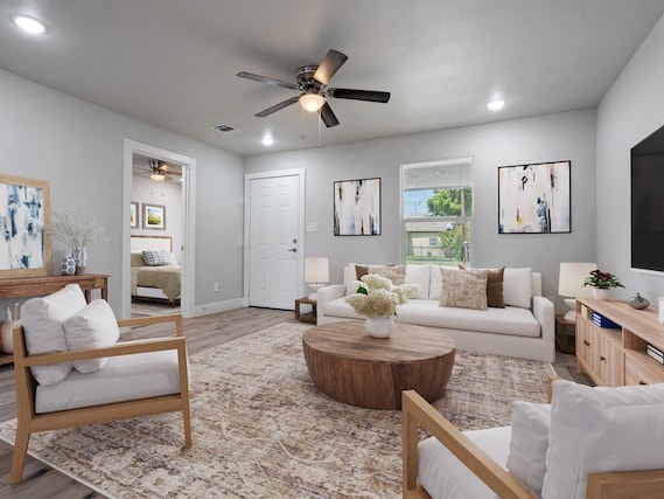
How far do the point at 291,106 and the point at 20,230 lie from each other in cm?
288

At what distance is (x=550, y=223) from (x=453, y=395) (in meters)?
2.75

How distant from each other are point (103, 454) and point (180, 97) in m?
3.29

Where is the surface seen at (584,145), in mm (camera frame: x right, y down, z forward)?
(2826, -1167, 4060)

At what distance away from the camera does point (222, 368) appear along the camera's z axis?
9.49 feet

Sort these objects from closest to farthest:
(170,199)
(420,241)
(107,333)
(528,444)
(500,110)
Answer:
(528,444)
(107,333)
(500,110)
(420,241)
(170,199)

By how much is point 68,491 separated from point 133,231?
6750 mm

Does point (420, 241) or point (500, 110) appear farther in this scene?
point (420, 241)

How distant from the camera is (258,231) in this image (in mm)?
5877

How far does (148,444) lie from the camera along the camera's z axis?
1.77 m

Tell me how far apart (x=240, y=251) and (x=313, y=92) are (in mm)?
3519

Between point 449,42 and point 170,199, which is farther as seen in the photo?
point 170,199

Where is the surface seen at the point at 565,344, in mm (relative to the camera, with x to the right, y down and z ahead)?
(2311, 940, 3578)

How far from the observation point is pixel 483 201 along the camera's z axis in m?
4.47

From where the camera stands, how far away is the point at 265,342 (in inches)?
145

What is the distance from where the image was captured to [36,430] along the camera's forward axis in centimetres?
151

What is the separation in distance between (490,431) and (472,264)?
3586mm

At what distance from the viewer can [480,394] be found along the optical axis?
8.10 feet

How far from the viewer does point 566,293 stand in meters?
3.53

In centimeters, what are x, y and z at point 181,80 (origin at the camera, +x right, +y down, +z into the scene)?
(-143, -160, 325)

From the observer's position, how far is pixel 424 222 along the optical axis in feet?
15.7

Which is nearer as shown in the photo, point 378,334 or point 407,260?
point 378,334

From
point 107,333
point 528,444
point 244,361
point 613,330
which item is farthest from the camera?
point 244,361
